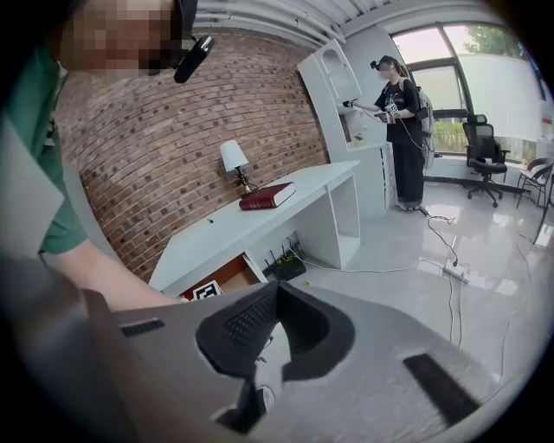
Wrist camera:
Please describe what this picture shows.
The picture shows a fisheye view of a bright room with a brick wall, a white desk holding a lamp and a thick book, and two people, one of whom stands by a white shelving unit in the background.

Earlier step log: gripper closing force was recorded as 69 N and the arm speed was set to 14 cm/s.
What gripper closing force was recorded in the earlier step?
The recorded gripper closing force was 69 N.

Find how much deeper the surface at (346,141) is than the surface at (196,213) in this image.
about 80.4cm

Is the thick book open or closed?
The book is closed.

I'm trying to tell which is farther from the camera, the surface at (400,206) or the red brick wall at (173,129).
the surface at (400,206)

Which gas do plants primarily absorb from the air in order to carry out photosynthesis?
Plants primarily absorb carbon dioxide for photosynthesis.

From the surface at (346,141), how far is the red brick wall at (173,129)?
about 200.3cm

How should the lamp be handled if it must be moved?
It should be gripped firmly by its base or stem and kept upright, without pressing on the shade.

